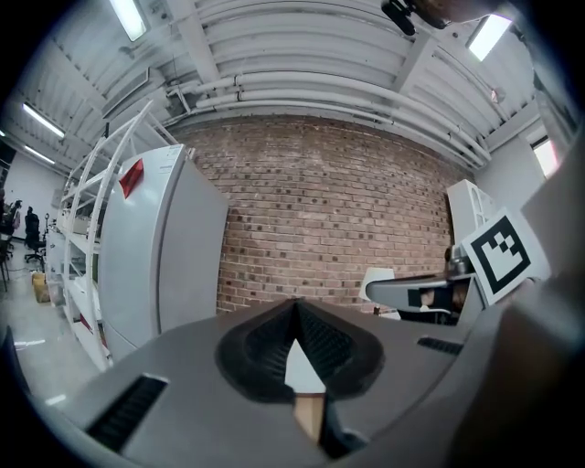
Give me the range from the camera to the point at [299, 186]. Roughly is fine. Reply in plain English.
The point at [299, 186] sits about 1.02 m away.

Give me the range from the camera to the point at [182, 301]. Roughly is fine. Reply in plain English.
The point at [182, 301] sits about 0.48 m away.

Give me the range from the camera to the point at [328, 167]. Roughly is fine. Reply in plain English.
The point at [328, 167] sits about 1.06 m away.

